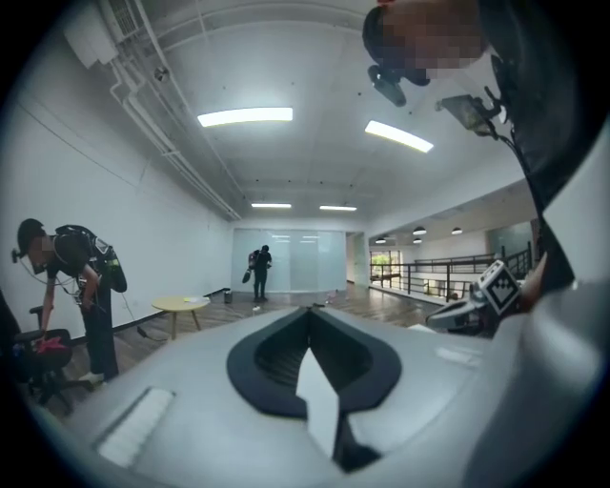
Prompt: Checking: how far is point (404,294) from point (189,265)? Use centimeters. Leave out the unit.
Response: 544.2

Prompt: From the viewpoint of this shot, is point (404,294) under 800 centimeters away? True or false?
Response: true

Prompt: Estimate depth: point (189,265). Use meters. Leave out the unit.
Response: 2.660

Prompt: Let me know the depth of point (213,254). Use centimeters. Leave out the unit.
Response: 368.7

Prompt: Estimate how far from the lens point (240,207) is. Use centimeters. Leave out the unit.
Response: 487.5

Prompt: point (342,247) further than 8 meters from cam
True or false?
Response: false

